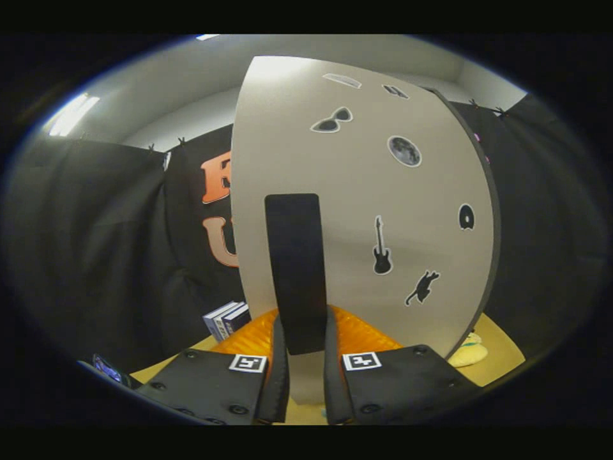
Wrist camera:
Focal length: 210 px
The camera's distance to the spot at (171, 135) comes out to 66.8 inches.
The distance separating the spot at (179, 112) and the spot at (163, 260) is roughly 82.6 inches.
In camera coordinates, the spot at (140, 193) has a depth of 35.9 inches.
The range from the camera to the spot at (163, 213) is 40.2 inches.
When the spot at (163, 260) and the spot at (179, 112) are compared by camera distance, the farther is the spot at (179, 112).
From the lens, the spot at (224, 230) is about 36.8 inches away.
